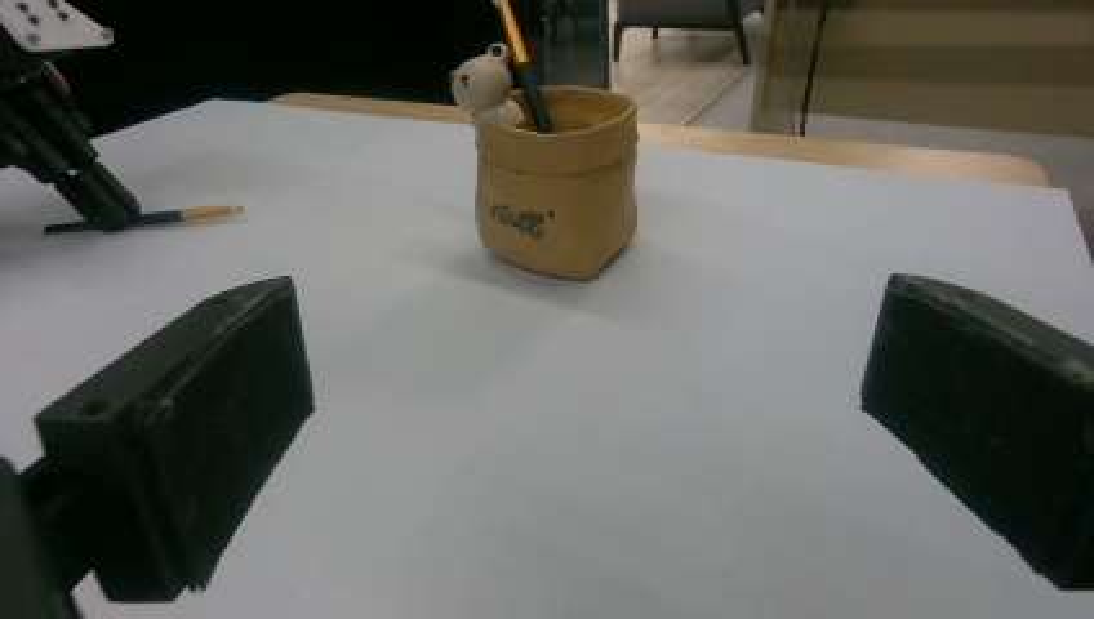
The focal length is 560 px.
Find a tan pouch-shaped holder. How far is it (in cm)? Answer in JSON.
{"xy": [556, 210], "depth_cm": 26.2}
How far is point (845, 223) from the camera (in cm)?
30.5
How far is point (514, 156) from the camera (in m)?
0.255
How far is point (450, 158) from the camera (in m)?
0.440
